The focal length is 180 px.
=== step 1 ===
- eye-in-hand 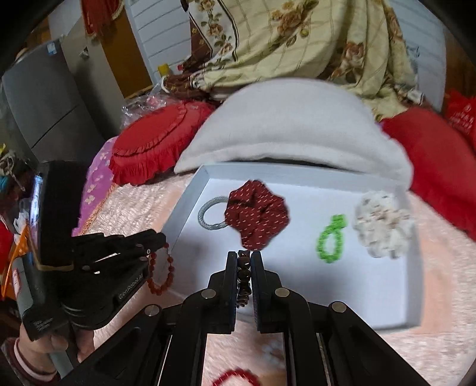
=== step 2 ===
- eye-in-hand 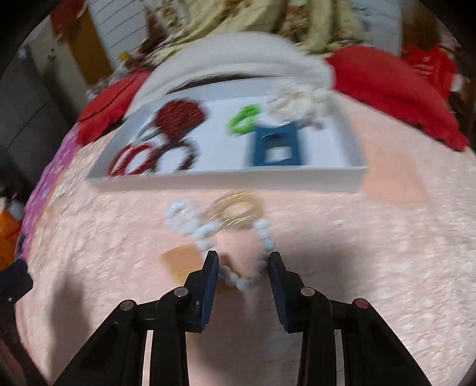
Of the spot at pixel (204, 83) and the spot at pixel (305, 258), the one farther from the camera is the spot at pixel (204, 83).
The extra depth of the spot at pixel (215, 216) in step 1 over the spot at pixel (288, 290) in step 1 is 19.3 cm.
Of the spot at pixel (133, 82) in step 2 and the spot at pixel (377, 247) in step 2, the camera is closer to the spot at pixel (377, 247) in step 2.
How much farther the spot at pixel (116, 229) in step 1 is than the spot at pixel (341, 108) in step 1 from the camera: 7.9 cm.
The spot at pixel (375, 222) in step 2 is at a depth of 12.5 cm.
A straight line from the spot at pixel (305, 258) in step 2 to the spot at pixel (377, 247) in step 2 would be 6.4 cm long.
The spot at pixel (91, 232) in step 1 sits 32.1 cm from the camera.
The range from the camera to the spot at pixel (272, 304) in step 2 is 11.2 cm.
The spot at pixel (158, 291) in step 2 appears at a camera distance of 12.9 cm.
